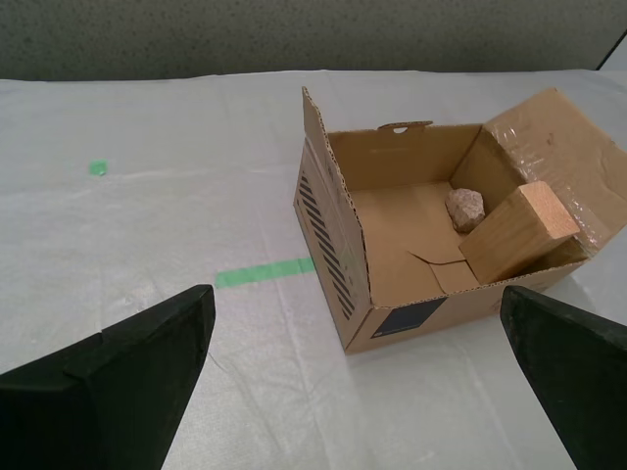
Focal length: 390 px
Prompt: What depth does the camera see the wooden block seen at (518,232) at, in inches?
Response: The camera sees the wooden block seen at (518,232) at a depth of 14.2 inches.

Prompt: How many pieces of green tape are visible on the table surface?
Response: There are two pieces of green tape visible.

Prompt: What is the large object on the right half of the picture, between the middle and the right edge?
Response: It is an open cardboard box.

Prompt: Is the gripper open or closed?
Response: The gripper is open, with its two dark fingers spread wide apart.

